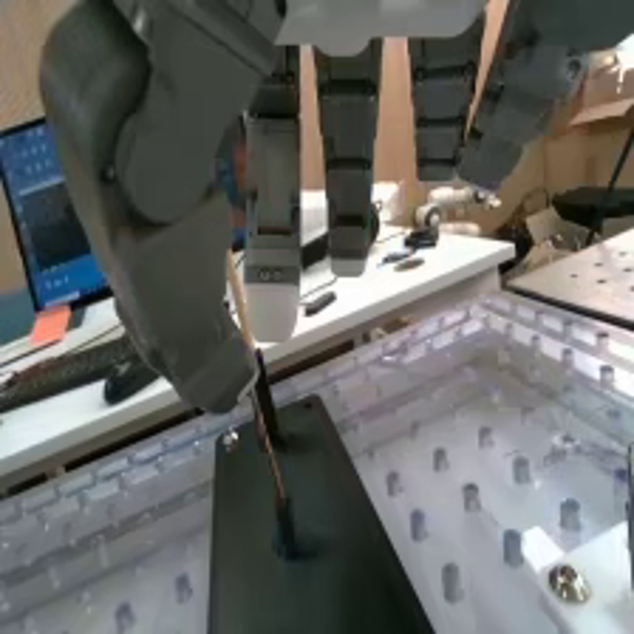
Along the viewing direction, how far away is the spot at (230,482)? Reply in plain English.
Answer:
The distance from the camera to the spot at (230,482) is 200mm.
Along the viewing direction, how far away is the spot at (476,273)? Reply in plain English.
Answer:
The distance from the camera to the spot at (476,273) is 647mm.
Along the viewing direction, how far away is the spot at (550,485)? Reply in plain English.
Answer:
The distance from the camera to the spot at (550,485) is 153mm.
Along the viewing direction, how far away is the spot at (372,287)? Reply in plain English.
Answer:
The distance from the camera to the spot at (372,287) is 683mm.
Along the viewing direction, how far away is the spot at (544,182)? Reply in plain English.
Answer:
The distance from the camera to the spot at (544,182) is 2888mm.
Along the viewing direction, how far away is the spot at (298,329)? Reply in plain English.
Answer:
The distance from the camera to the spot at (298,329) is 609mm.
